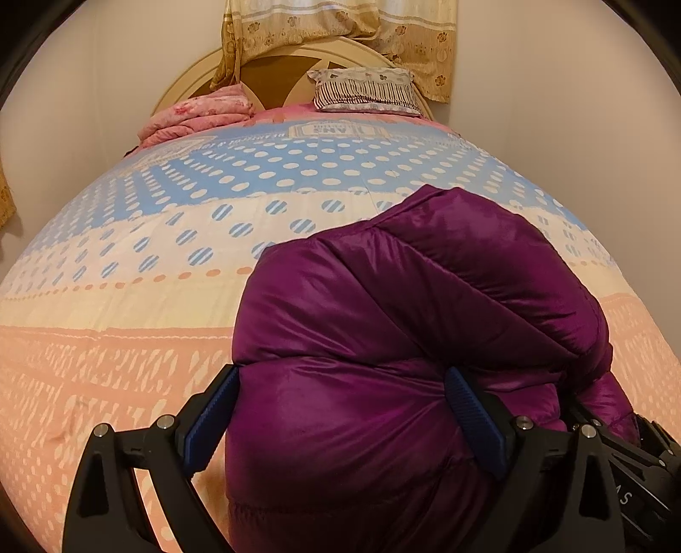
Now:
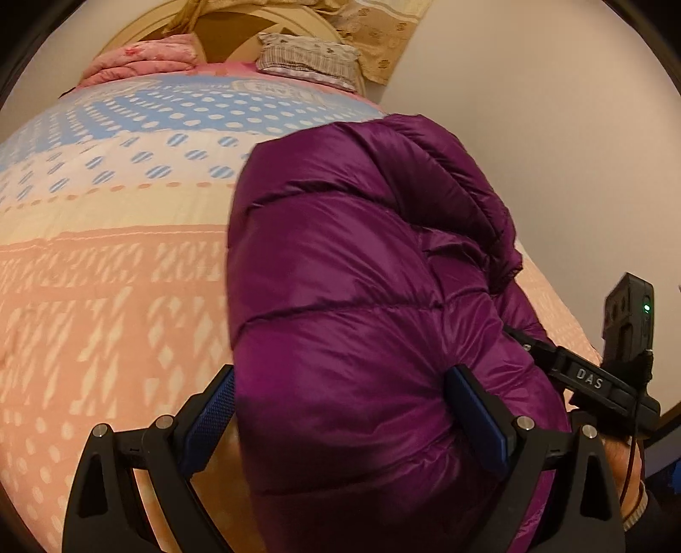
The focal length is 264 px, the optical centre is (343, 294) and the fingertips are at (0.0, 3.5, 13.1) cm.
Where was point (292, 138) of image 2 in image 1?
[279, 258]
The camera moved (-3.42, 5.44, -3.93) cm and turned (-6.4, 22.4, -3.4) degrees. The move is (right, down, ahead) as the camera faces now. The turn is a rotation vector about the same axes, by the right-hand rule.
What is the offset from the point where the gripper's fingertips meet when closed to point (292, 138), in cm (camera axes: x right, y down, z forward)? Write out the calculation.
Match in image 1: (279, 258)
Lens distortion: large, but it has little effect on this depth
Without the rotation = (279, 258) rotated by (6.4, -22.4, 3.4) degrees = (151, 208)
Shift in x = 151 - 292 = -141 px
Pixels from centre = 151 - 343 = -192 px
Depth = (focal length * move right - pixels from centre * move ahead) / shift = (264 * (-3.42) - (-192) * (-3.93)) / (-141) = (-902.88 - 754.56) / (-141) = -1657.44 / (-141) = 11.8 cm
Right of the camera: about -2.6 cm
Down from the camera: about -8.1 cm
Offset = (right, down, depth) - fingertips = (-2.6, -8.1, 11.8) - (0.0, 3.5, 13.1) = (-2.6, -11.6, -1.3) cm
Between the fingers? no
